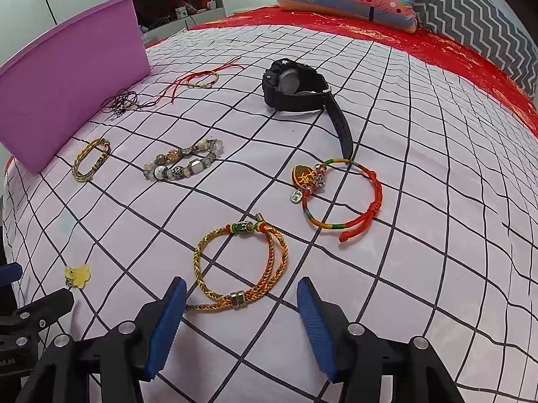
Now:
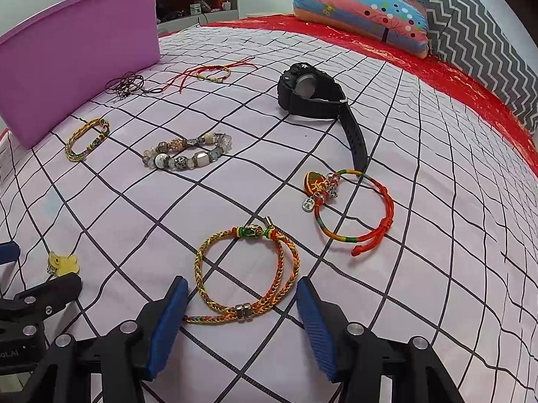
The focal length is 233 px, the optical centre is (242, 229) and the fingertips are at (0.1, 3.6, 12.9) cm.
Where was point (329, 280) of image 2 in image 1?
[321, 265]
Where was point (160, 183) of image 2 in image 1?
[161, 193]
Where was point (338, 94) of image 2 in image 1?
[322, 84]
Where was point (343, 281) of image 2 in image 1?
[335, 264]
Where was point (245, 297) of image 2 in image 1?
[240, 287]
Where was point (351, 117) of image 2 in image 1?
[336, 106]
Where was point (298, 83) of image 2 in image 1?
[280, 79]
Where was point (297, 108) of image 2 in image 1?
[281, 105]
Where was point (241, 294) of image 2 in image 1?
[237, 284]
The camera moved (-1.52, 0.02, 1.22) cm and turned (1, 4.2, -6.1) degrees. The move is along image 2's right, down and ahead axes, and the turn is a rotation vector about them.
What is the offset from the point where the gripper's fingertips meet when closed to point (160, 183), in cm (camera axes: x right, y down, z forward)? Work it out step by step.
Same point in image 1: (161, 193)
Lens distortion: small
With the camera's turn undone = (161, 193) rotated by (-1, -4.2, 6.1) degrees = (146, 187)
Parallax in x = 146 − 160 = -14 px
Pixels from centre = 146 − 242 = -96 px
Depth = (focal length × move right − pixels from centre × move ahead) ÷ parallax = (233 × (-1.52) − (-96) × 1.22) ÷ (-14) = (-354.16 − (-117.12)) ÷ (-14) = -237.04 ÷ (-14) = 16.9 cm
Right of the camera ≈ -6.3 cm
Down from the camera ≈ -3.5 cm
Offset = (right, down, depth) − fingertips = (-6.3, -3.5, 16.9) − (0.1, 3.6, 12.9) = (-6.4, -7.1, 4.0) cm
Between the fingers? no
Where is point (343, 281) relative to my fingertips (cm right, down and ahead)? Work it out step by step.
Same point in image 1: (335, 264)
Lens distortion: too large to triangulate
Estimated depth ≈ 11.9 cm
Right of the camera ≈ 5.6 cm
Down from the camera ≈ 2.9 cm
Offset = (right, down, depth) − fingertips = (5.6, 2.9, 11.9) − (0.1, 3.6, 12.9) = (5.5, -0.7, -1.0) cm
Between the fingers? no
